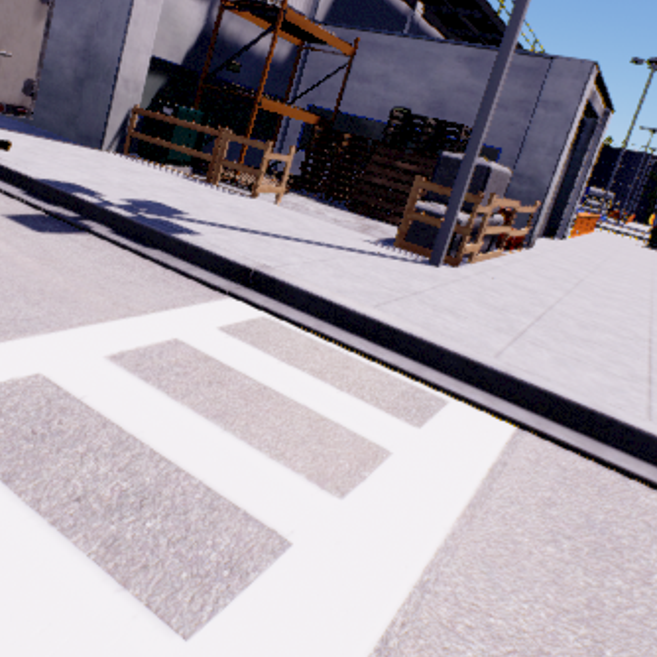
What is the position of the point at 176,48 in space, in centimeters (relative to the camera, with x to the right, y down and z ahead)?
(-370, -688, 1430)

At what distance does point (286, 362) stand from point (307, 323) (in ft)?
3.38

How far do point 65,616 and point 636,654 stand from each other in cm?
254

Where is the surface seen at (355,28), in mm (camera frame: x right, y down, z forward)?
(803, -9105, 18488)

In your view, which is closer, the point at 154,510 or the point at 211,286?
the point at 154,510

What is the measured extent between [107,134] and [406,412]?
10925 mm

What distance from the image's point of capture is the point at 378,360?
19.7 feet

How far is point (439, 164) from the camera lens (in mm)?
12200

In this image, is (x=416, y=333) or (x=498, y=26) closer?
(x=416, y=333)

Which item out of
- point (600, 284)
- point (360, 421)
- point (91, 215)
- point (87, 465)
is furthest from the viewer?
point (600, 284)

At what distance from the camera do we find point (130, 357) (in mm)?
4441

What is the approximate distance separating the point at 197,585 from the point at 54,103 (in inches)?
563

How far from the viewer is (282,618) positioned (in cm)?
271

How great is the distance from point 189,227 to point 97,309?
3.19m

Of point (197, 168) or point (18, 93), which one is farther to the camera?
point (197, 168)

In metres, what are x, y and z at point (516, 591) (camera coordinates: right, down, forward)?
(0.85, 1.23, 3.48)

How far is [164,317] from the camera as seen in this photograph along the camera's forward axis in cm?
539

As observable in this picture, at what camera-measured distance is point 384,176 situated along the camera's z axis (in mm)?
16586

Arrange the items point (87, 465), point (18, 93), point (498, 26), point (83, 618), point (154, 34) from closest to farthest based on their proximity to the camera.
point (83, 618), point (87, 465), point (18, 93), point (154, 34), point (498, 26)

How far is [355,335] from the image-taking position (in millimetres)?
6395

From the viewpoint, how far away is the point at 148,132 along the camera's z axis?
1395 centimetres

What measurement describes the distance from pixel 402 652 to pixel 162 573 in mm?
995

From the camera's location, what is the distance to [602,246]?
27.5 metres
